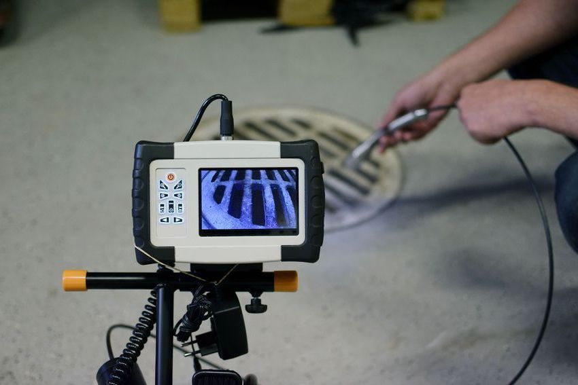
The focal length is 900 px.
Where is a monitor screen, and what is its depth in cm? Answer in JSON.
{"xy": [248, 202], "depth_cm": 110.8}
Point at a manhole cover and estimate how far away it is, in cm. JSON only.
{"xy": [333, 151], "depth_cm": 209.9}
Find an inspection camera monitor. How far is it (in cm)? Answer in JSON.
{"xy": [228, 202], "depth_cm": 110.2}
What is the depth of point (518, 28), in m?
1.69
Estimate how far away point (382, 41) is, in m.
2.65
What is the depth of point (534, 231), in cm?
190.3
